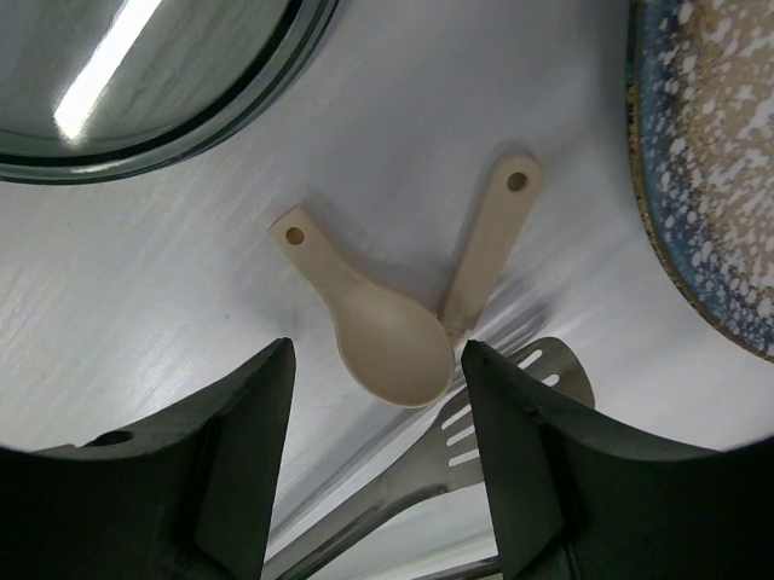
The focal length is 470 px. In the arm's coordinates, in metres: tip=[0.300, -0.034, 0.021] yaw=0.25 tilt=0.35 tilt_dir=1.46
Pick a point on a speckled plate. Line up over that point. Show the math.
Speckled plate: pixel (699, 77)
Going straight down, the gripper lands at: (381, 348)
Gap right in the picture ≈ 0.077 m
Gap up in the picture ≈ 0.080 m
Picture right, in the arm's axes = (cos(yaw), sin(yaw)) = (cos(0.25), sin(0.25)) = (0.969, 0.247)
Picture up, in the arm's axes = (-sin(yaw), cos(yaw)) = (-0.247, 0.969)
Move = gap right · picture right + gap up · picture up = 0.077 · (0.969, 0.247) + 0.080 · (-0.247, 0.969) = (0.055, 0.097) m
Target = tip + move = (0.300, -0.034) + (0.055, 0.097) = (0.355, 0.063) m
Distance to move = √(0.055² + 0.097²) = 0.112 m
Lined up before the move (within 0.02 m)? 0.112 ≥ 0.02, so no
